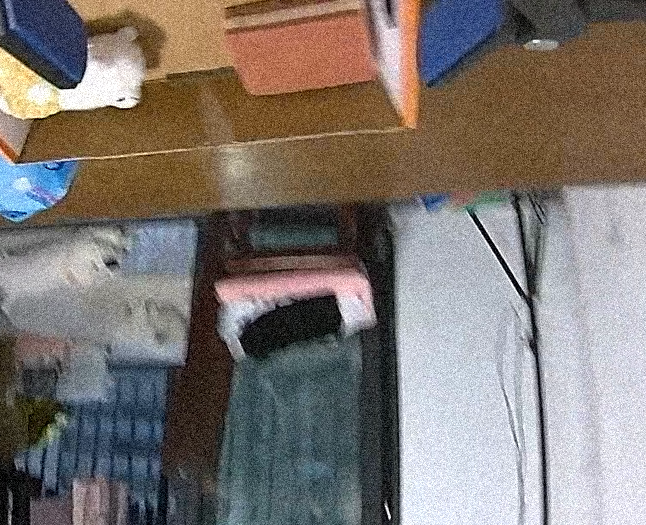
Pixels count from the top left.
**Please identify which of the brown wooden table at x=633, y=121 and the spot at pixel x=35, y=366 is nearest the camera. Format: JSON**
{"result": "brown wooden table at x=633, y=121"}

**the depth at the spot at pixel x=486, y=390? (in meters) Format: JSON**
{"result_m": 1.79}

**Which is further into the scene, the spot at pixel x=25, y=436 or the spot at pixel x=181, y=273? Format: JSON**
{"result": "spot at pixel x=25, y=436"}

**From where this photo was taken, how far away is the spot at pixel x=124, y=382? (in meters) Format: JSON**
{"result_m": 3.66}

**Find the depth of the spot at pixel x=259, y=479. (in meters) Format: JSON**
{"result_m": 1.98}

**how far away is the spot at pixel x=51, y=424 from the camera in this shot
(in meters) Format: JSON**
{"result_m": 3.58}

